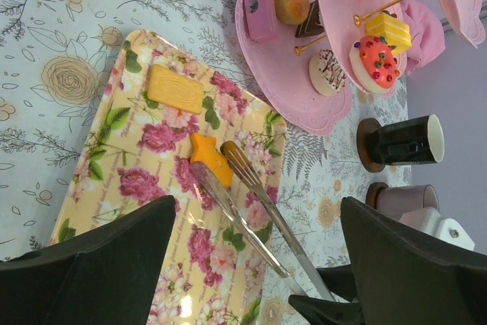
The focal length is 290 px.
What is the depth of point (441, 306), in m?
0.067
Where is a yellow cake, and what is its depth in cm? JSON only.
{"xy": [385, 26], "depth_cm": 35.2}
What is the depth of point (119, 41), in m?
0.261
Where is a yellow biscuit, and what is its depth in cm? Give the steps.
Location: (174, 91)
Endpoints: (148, 80), (202, 97)
Size in the image = sqrt((202 - 148)**2 + (97 - 80)**2) = 57 px
True size ~ 5.4 cm
Distance = focal length * true size / size in the image = 290 * 5.4 / 57 = 27.5 cm
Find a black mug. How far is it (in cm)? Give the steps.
Location: (407, 142)
Endpoints: (400, 122), (409, 163)
Size in the image = sqrt((409 - 400)**2 + (163 - 122)**2) = 42 px
True size ~ 7.3 cm
Distance = focal length * true size / size in the image = 290 * 7.3 / 42 = 50.4 cm
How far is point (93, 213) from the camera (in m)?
0.230
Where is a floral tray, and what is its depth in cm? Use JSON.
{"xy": [132, 169], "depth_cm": 25.4}
